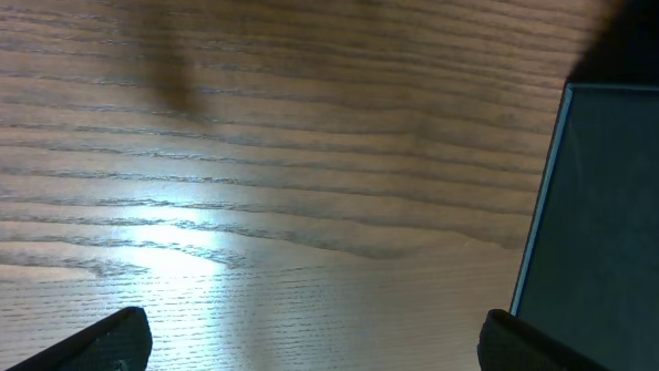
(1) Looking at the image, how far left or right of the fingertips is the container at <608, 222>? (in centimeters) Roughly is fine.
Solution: Estimate: 15 cm to the right.
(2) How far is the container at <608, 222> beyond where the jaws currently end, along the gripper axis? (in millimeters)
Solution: Still 81 mm.
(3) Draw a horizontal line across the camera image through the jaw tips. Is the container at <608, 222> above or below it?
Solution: In the camera image, the container at <608, 222> is above the jaw tips.
